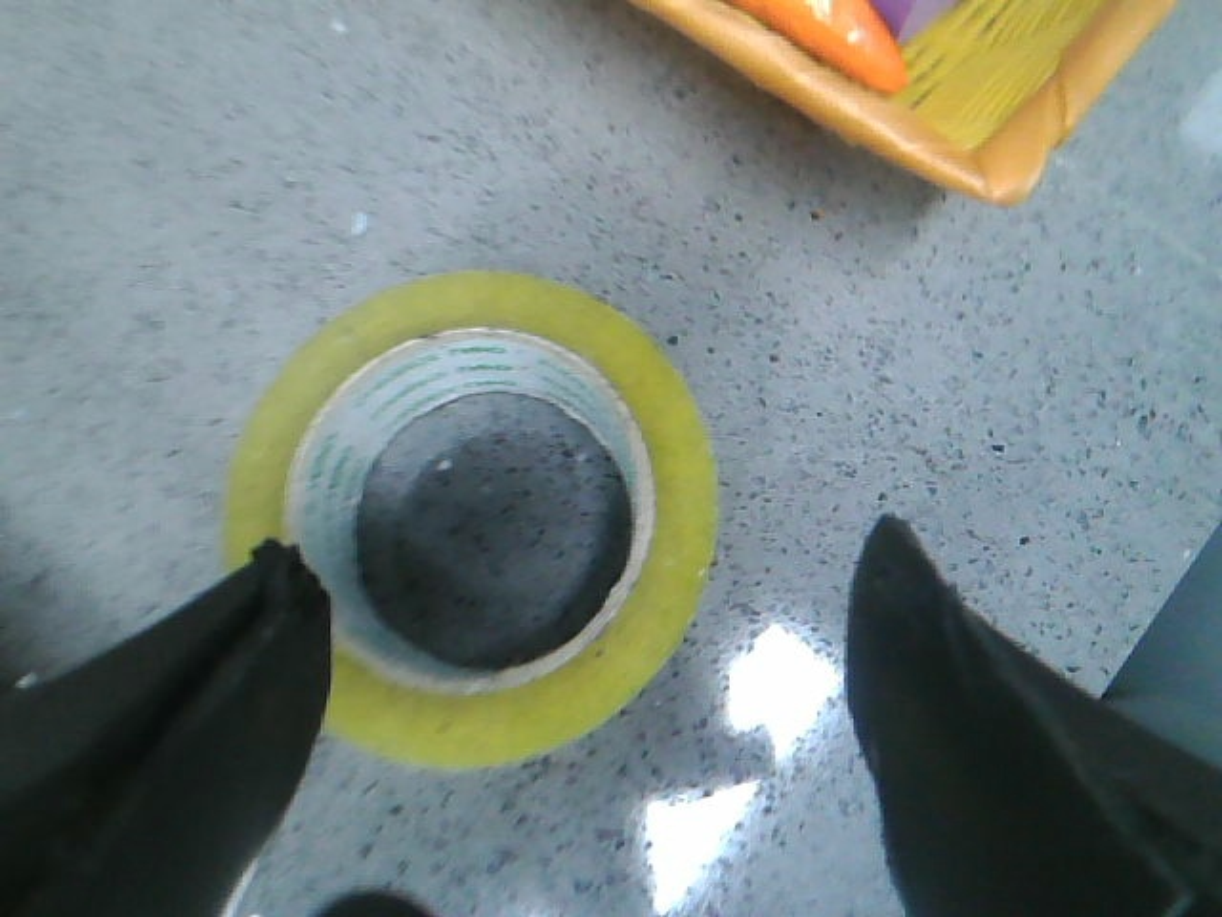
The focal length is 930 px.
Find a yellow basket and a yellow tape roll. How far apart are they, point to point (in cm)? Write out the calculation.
Yellow basket: pixel (1007, 75), depth ≈ 23.7 cm
Yellow tape roll: pixel (430, 342), depth ≈ 22.4 cm
Difference in the image plane ≈ 15.8 cm
Depth difference = 23.7 - 22.4 = 1.3 cm
Straight-line distance = √(difference in the image plane² + depth difference²) = √(15.8² + 1.3²) = 15.9 cm
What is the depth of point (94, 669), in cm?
7.9
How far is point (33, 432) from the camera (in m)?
0.263
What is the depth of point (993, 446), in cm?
26.4
